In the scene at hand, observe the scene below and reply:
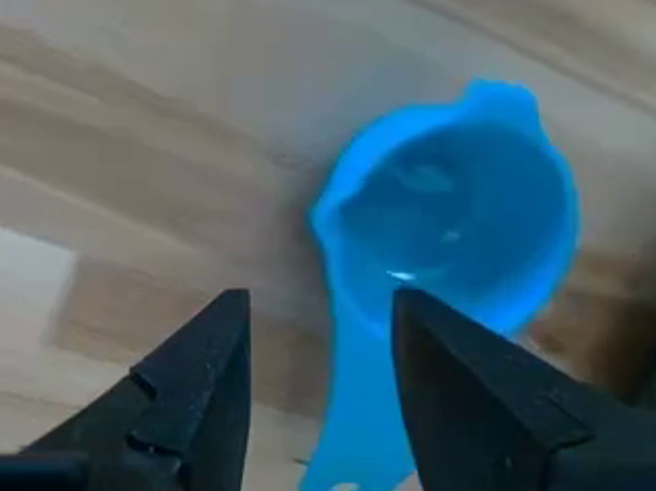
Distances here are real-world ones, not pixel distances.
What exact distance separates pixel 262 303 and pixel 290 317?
1.1cm

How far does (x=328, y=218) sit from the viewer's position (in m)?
0.165

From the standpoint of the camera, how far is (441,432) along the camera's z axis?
0.087 meters

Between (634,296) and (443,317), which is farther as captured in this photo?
(634,296)

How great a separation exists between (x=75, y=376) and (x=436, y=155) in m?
0.128

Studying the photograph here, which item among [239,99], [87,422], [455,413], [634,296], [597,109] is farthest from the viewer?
[634,296]

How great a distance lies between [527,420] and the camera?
0.222 feet

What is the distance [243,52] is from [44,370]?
0.375ft

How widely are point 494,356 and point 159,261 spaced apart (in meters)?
0.132

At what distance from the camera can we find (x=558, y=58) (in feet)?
0.646

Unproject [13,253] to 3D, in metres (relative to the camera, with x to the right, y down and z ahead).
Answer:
(-0.090, 0.002, 0.183)

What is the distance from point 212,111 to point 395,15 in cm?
5.7

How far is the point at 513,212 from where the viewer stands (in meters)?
0.180

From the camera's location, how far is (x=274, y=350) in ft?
0.710

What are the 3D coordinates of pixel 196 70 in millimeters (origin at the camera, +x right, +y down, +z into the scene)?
(-35, -47, 174)

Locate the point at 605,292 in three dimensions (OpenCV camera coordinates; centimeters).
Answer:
(9.4, 1.6, 23.7)

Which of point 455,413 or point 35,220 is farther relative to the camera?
point 35,220

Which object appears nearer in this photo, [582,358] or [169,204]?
[169,204]

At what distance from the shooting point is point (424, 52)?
187 millimetres

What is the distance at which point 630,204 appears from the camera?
224 mm

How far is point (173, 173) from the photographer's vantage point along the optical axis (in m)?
0.185

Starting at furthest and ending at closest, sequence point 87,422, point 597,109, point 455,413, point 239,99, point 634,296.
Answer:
point 634,296 > point 597,109 > point 239,99 > point 455,413 > point 87,422

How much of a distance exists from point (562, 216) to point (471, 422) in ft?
0.368
